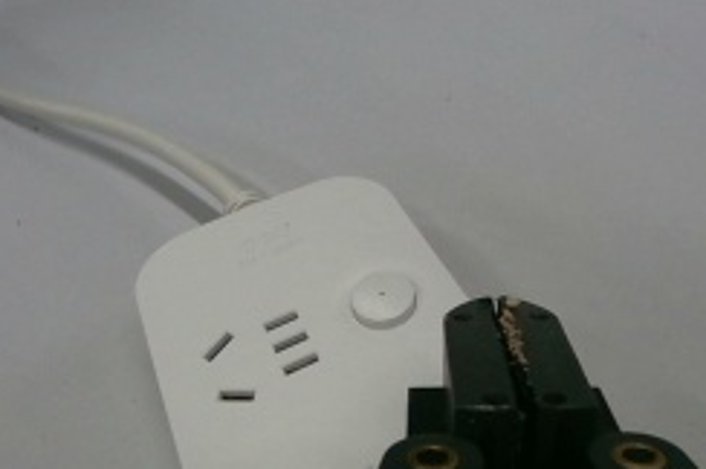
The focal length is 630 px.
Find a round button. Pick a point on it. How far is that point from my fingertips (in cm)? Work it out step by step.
Where the fingertips would meet: at (488, 319), depth ≈ 11.2 cm
Round button: at (386, 293), depth ≈ 14.0 cm
Forward = object depth - fingertip depth = 14.0 - 11.2 = 2.8 cm
Right of the fingertips ≈ -2.0 cm
Down from the fingertips ≈ -0.4 cm
Total distance = √(forward² + right² + down²) = √(2.8² + (-2.0)² + (-0.4)²) = 3.5 cm
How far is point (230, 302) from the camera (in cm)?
14.3
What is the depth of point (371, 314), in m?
0.14
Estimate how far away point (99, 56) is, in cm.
28.1
